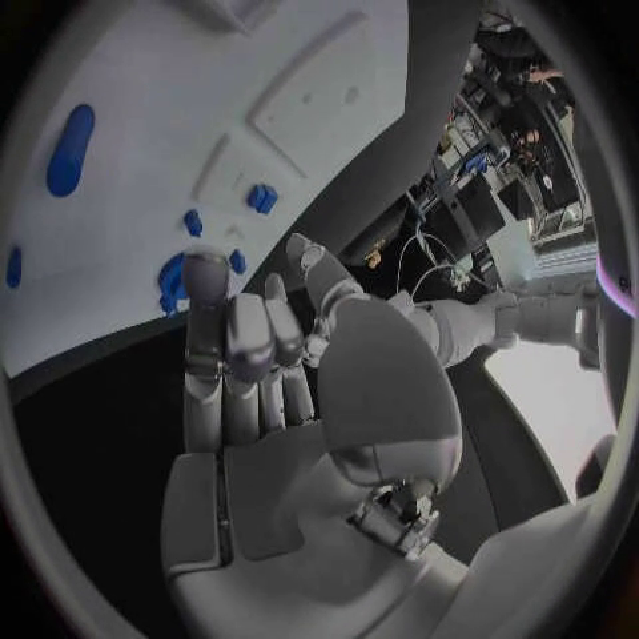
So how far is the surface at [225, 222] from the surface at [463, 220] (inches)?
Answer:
roughly 48.6 inches
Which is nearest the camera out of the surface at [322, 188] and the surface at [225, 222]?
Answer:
the surface at [225, 222]
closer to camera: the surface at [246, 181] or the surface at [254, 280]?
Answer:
the surface at [246, 181]
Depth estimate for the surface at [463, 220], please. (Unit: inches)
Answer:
roughly 31.2 inches
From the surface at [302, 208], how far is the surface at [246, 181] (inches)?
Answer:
roughly 4.7 inches
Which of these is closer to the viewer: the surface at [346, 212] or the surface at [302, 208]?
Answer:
the surface at [302, 208]
